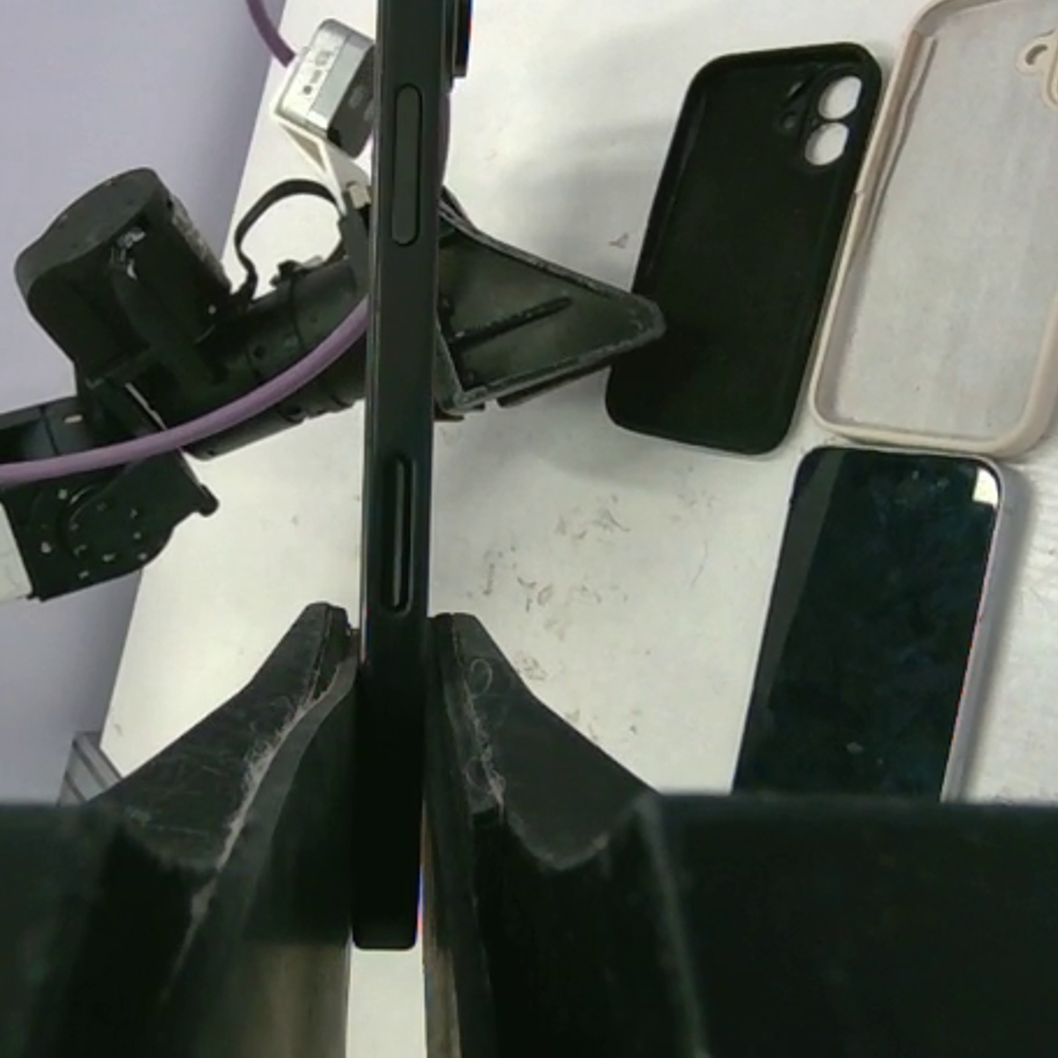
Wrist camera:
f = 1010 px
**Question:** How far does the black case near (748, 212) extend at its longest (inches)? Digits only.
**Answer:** 6.1

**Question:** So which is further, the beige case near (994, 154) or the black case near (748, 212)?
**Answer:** black case

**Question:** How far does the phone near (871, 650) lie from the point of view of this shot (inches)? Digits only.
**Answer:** 12.4

